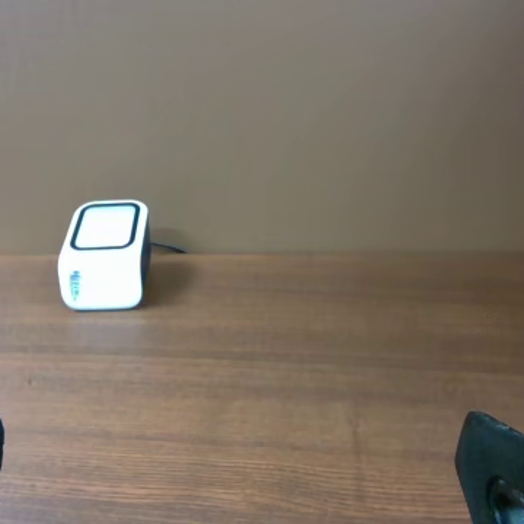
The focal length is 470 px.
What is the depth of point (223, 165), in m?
0.598
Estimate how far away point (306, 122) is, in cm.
56.8
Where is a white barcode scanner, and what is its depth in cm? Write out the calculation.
Pixel: (104, 264)
Edge pixels: (60, 254), (149, 254)
Span in pixels = 149 − 60 = 89 px
Physical span ≈ 9.6 cm
Distance from the camera = focal length × physical span / span in pixels = 470 × 9.6 / 89 = 50.7 cm
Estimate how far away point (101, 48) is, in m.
0.551
